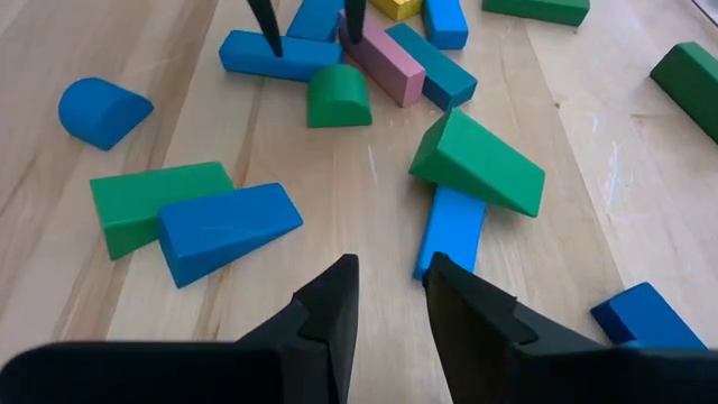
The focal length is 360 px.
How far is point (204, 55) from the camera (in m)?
0.247
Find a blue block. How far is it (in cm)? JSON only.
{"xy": [103, 110], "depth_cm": 19.1}
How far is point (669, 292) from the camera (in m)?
0.171
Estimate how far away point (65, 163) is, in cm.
19.8
